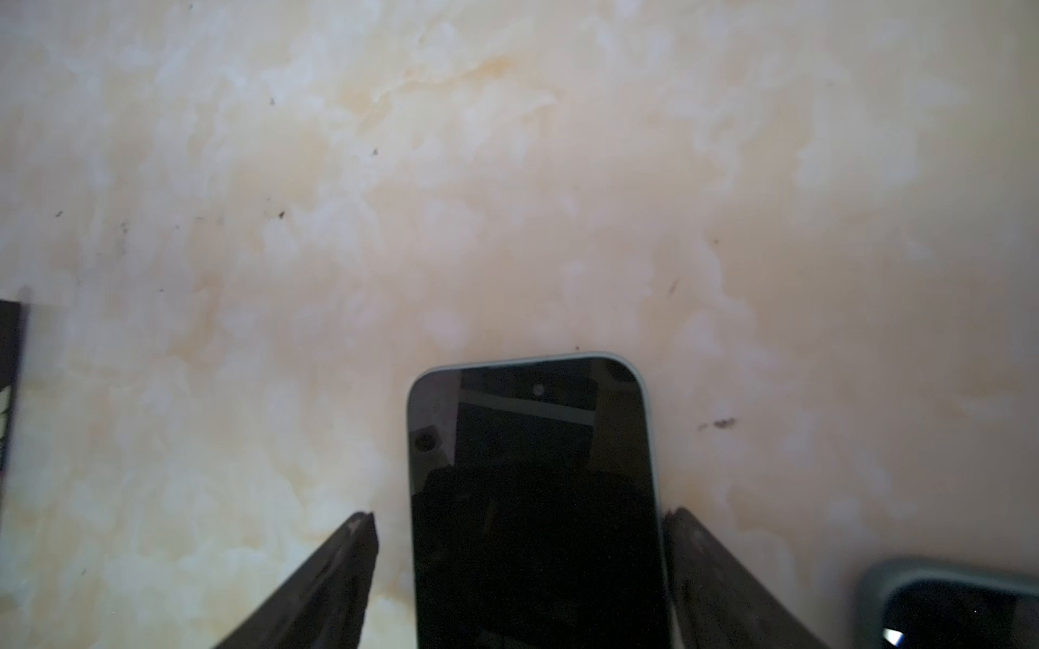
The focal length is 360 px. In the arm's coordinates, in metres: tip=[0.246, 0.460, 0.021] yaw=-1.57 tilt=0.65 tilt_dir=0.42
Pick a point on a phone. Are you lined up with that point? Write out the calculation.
Phone: pixel (536, 512)
Where the gripper would land if lowered straight down: (525, 523)
Offset right in the image ≈ 0.003 m
Offset up in the image ≈ 0.003 m
Image right, in the arm's axes = (cos(yaw), sin(yaw)) = (cos(-1.57), sin(-1.57)) = (0.001, -1.000)
Image up, in the arm's axes = (-sin(yaw), cos(yaw)) = (1.000, 0.001)
Move = offset right × image right + offset up × image up = 0.003 × (0.001, -1.000) + 0.003 × (1.000, 0.001) = (0.003, -0.003) m
New position = tip + move = (0.246, 0.460) + (0.003, -0.003) = (0.249, 0.457) m
Length of the move = √(0.003² + (-0.003)²) = 0.004 m
Lined up (within 0.02 m)? 0.004 < 0.02, so yes
